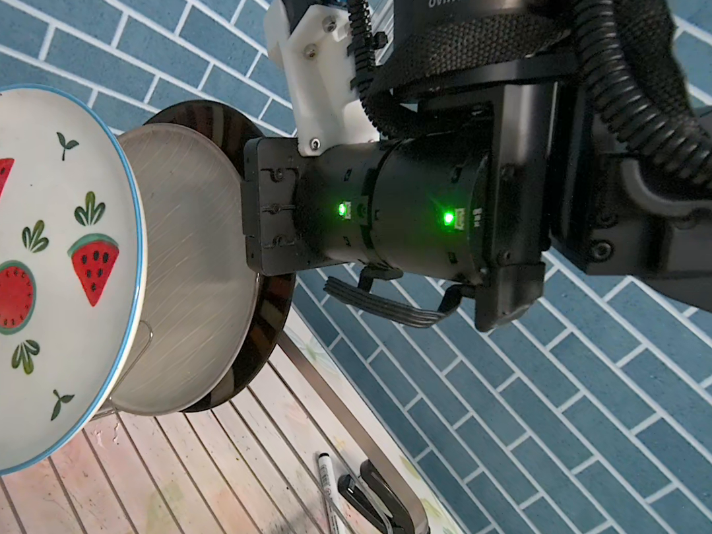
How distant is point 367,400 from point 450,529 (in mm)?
218

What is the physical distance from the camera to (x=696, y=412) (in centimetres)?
55.2

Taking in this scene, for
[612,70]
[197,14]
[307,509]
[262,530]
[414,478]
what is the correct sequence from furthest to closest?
[414,478], [197,14], [307,509], [262,530], [612,70]

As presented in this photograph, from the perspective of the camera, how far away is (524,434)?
62.3cm

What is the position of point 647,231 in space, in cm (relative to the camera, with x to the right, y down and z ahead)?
(7.2, -0.7, 12.9)

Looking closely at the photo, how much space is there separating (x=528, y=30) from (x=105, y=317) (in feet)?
0.689

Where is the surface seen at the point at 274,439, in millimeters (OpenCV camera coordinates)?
(-89, 173, 450)

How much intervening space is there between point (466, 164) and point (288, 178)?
3.95 inches

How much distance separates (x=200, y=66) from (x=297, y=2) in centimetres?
38.4

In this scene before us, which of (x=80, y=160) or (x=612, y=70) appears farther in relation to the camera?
(x=80, y=160)

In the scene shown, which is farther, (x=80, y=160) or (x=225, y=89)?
(x=225, y=89)

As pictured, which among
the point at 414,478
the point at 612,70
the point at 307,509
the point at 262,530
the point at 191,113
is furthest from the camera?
the point at 414,478

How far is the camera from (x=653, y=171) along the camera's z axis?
0.129 meters

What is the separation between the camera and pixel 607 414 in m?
0.587

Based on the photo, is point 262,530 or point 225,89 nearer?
point 262,530

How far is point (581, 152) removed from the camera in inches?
5.67

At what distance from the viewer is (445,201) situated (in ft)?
0.484

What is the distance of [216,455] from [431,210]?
1.073 ft

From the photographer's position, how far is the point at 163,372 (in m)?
0.295

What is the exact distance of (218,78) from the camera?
584 millimetres

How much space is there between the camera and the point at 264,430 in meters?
0.448

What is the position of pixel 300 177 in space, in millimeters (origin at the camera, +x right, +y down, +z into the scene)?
(-30, -40, 221)

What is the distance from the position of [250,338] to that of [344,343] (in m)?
0.456
